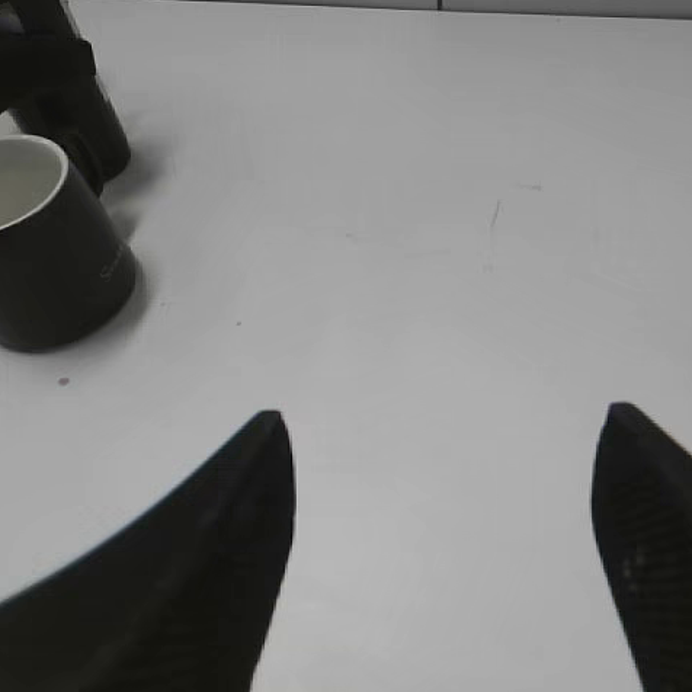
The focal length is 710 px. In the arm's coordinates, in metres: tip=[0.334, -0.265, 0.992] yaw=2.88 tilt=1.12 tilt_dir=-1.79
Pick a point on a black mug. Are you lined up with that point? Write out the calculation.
Black mug: pixel (61, 274)
Where the gripper would land if lowered vertically: below the picture
Error right in the picture: about -0.211 m
Error up in the picture: about 0.205 m
Picture right, in the arm's axes = (cos(yaw), sin(yaw)) = (cos(2.88), sin(2.88)) = (-0.966, 0.259)
Picture up, in the arm's axes = (-sin(yaw), cos(yaw)) = (-0.259, -0.966)
Move = error right * picture right + error up * picture up = -0.211 * (-0.966, 0.259) + 0.205 * (-0.259, -0.966) = (0.151, -0.253) m
Target = tip + move = (0.334, -0.265) + (0.151, -0.253) = (0.485, -0.518) m
Distance to move = sqrt(0.151^2 + (-0.253)^2) = 0.295 m
Lined up (within 0.02 m)? 0.295 >= 0.02, so no
